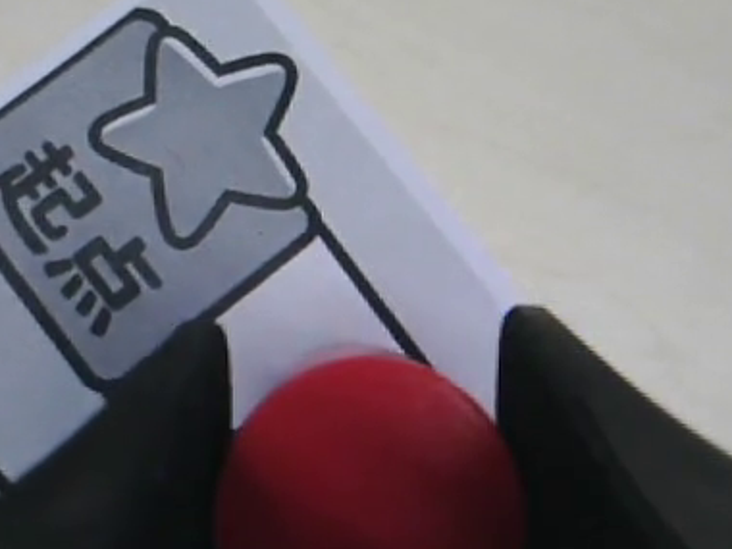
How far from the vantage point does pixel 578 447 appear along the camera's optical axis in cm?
8.9

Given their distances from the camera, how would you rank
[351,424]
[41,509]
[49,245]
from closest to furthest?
[41,509], [351,424], [49,245]

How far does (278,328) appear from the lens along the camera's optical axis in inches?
6.60

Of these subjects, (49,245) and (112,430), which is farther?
(49,245)

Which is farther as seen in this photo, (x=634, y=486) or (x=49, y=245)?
(x=49, y=245)

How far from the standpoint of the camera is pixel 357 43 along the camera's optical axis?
0.17 m

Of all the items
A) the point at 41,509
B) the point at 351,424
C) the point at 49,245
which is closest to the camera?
the point at 41,509

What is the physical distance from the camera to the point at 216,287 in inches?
6.59

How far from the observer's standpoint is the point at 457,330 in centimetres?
16.9

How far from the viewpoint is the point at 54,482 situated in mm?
82

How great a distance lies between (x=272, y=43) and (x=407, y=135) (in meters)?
0.03

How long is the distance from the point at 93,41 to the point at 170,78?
0.02 metres

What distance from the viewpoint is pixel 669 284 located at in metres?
0.17

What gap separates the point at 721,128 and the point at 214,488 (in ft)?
0.38

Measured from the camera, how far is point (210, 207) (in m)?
0.17

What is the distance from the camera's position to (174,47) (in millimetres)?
169

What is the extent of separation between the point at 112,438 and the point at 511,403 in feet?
0.15

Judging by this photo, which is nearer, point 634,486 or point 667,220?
point 634,486

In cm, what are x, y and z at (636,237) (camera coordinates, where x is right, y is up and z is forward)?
(4.8, 0.7, 17.2)

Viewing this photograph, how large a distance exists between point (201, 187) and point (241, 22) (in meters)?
0.03

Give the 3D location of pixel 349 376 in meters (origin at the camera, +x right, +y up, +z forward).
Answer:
(-0.002, -0.012, 0.110)

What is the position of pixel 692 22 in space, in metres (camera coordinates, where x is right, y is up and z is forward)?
(0.060, 0.047, 0.175)

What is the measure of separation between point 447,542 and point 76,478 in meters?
0.04
